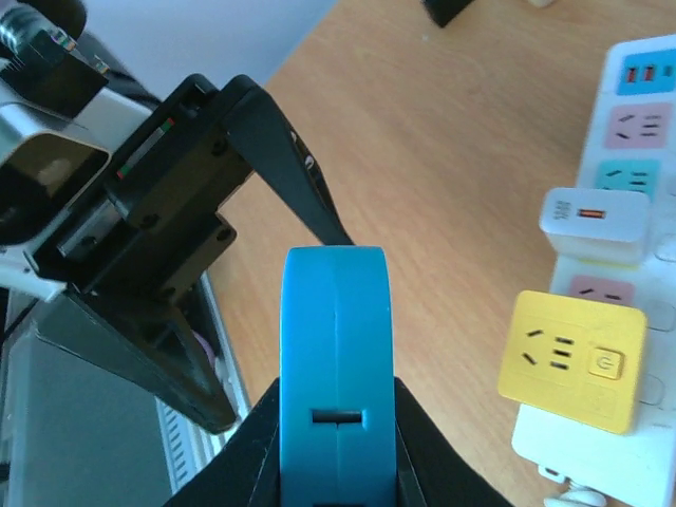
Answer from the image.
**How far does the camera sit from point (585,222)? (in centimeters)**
Depth: 22.6cm.

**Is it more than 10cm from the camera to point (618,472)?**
Yes.

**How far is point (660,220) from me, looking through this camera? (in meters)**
Point (660,220) sits about 0.249m away.

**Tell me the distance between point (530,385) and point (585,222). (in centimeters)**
9.4cm or so.

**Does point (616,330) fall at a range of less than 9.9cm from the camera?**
No.

